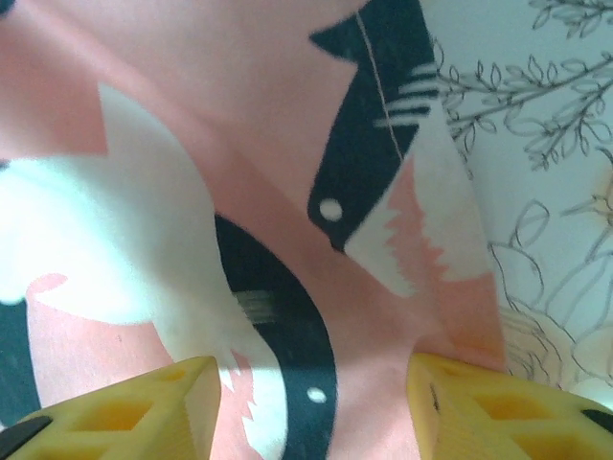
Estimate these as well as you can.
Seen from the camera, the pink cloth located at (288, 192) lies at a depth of nine centimetres.
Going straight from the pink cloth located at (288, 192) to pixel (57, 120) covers six centimetres.
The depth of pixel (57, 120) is nine centimetres.
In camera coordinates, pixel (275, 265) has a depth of nine centimetres.
